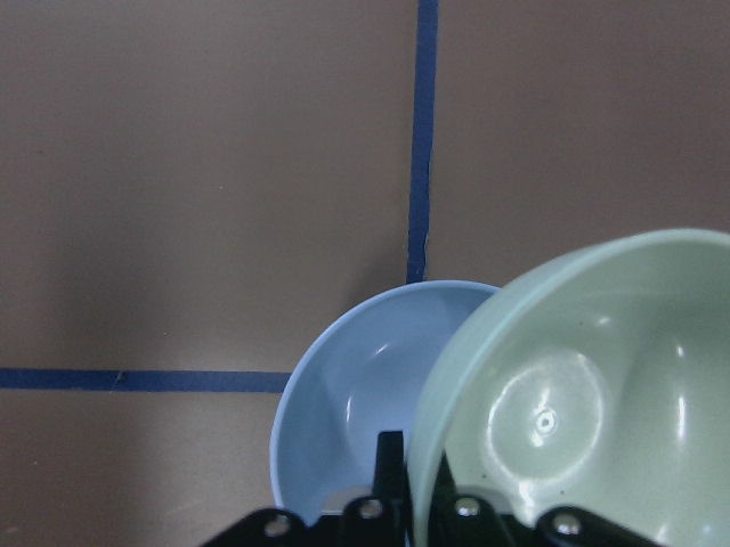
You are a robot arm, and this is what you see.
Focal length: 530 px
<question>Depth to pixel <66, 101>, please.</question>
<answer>25.0 cm</answer>
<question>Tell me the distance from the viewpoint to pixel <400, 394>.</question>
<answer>24.5 cm</answer>
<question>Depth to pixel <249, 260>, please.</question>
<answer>25.6 cm</answer>
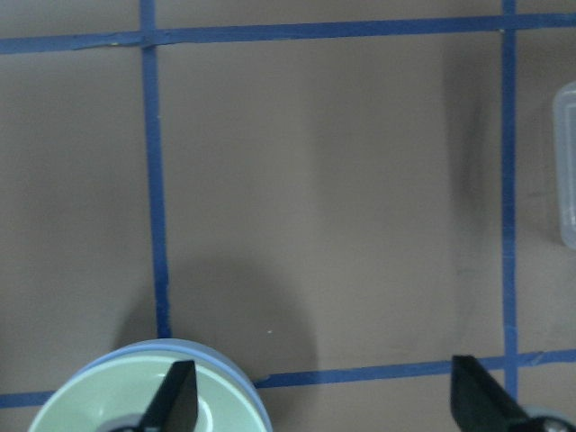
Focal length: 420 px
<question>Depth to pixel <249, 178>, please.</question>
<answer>28.7 cm</answer>
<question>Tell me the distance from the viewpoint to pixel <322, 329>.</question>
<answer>29.6 cm</answer>
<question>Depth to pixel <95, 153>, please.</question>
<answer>28.1 cm</answer>
